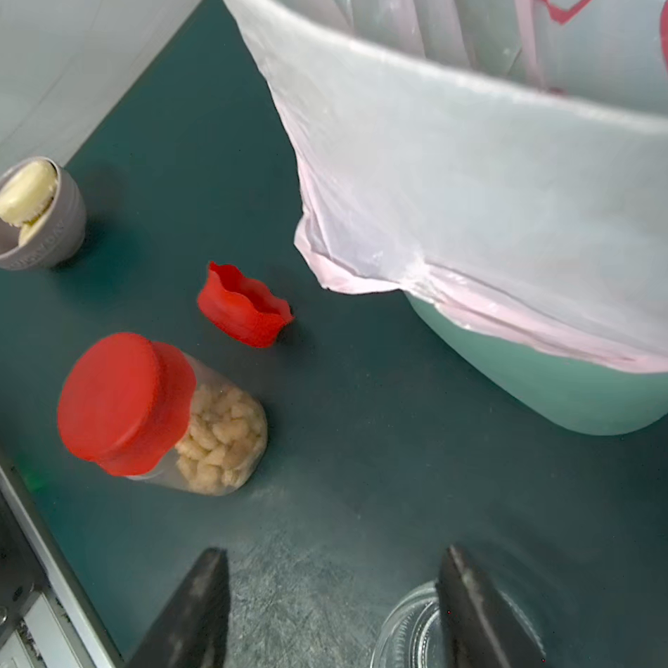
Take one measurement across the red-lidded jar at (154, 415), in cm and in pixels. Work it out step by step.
Actual size ≈ 13.0 cm
Opposite edges: (70, 373), (254, 467)
Apparent size = √((254 − 70)² + (467 − 373)²) = 207 px
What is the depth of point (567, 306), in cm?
11.6
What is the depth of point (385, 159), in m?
0.11
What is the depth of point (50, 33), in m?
0.57
